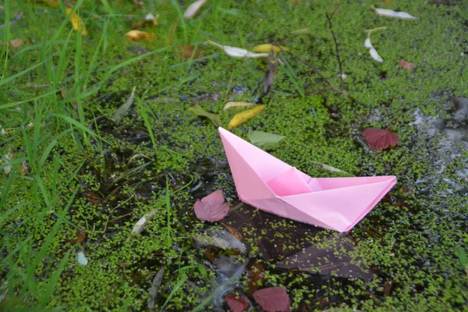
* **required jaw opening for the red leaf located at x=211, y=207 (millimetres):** 35
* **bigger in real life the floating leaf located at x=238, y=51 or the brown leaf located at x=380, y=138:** floating leaf
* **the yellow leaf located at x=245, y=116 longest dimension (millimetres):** 53
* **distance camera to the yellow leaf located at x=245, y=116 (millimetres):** 972
